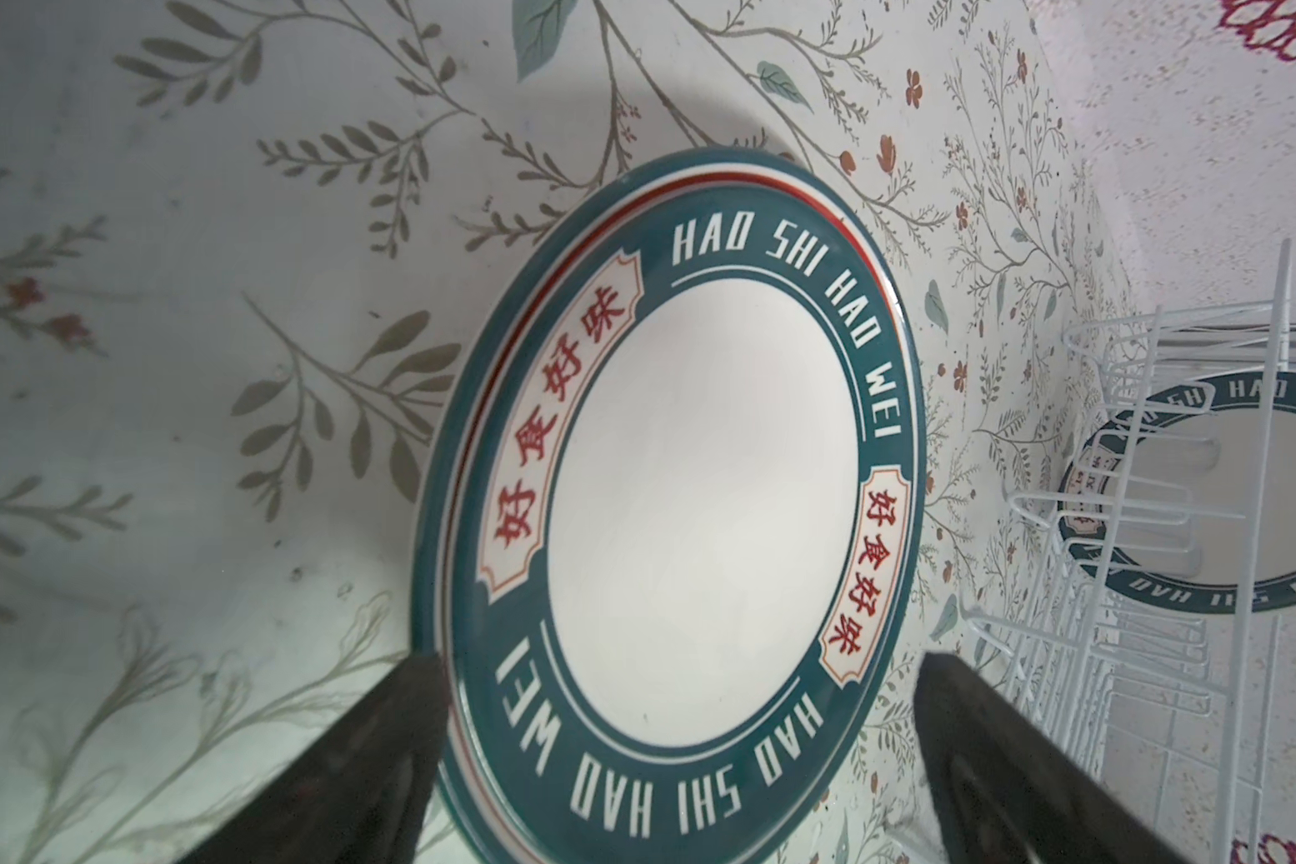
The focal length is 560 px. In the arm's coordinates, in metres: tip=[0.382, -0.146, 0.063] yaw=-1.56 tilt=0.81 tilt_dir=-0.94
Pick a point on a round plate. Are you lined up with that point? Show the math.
Round plate: pixel (670, 510)
Spot straight below the gripper: (542, 595)
Gap right in the image ≈ 0.049 m
Gap up in the image ≈ 0.006 m
Image right, in the arm's axes = (cos(yaw), sin(yaw)) = (cos(-1.56), sin(-1.56)) = (0.011, -1.000)
Image up, in the arm's axes = (-sin(yaw), cos(yaw)) = (1.000, 0.011)
Move = gap right * image right + gap up * image up = 0.049 * (0.011, -1.000) + 0.006 * (1.000, 0.011) = (0.007, -0.049) m
New position = tip + move = (0.382, -0.146) + (0.007, -0.049) = (0.389, -0.195) m
Distance to move = sqrt(0.007^2 + (-0.049)^2) = 0.049 m
Lined up (within 0.02 m)? 0.049 >= 0.02, so no
